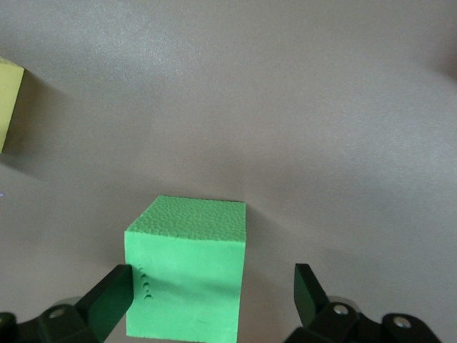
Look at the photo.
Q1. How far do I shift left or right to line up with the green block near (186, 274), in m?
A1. left: 0.012

